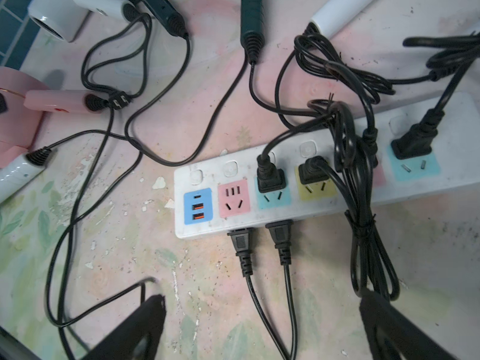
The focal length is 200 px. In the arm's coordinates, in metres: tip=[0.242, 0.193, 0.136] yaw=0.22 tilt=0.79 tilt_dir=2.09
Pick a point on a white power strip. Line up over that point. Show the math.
White power strip: pixel (219, 200)
Where the gripper would land: (289, 274)
Error right in the image ≈ -0.069 m
Error up in the image ≈ 0.067 m
Image right, in the arm's axes = (cos(yaw), sin(yaw)) = (cos(0.22), sin(0.22)) = (0.976, 0.218)
Image up, in the arm's axes = (-sin(yaw), cos(yaw)) = (-0.218, 0.976)
Move = error right × image right + error up × image up = -0.069 × (0.976, 0.218) + 0.067 × (-0.218, 0.976) = (-0.082, 0.050) m
New position = tip + move = (0.242, 0.193) + (-0.082, 0.050) = (0.160, 0.243) m
Distance to move = √((-0.082)² + 0.050²) = 0.096 m
Lined up before the move (within 0.02 m)? 0.096 ≥ 0.02, so no
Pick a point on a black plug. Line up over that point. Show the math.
Black plug: pixel (412, 145)
Where the gripper would land: (289, 274)
Error right in the image ≈ 0.109 m
Error up in the image ≈ 0.099 m
Image right, in the arm's axes = (cos(yaw), sin(yaw)) = (cos(0.22), sin(0.22)) = (0.976, 0.218)
Image up, in the arm's axes = (-sin(yaw), cos(yaw)) = (-0.218, 0.976)
Move = error right × image right + error up × image up = 0.109 × (0.976, 0.218) + 0.099 × (-0.218, 0.976) = (0.085, 0.120) m
New position = tip + move = (0.242, 0.193) + (0.085, 0.120) = (0.327, 0.313) m
Distance to move = √(0.085² + 0.120²) = 0.147 m
Lined up before the move (within 0.02 m)? 0.147 ≥ 0.02, so no
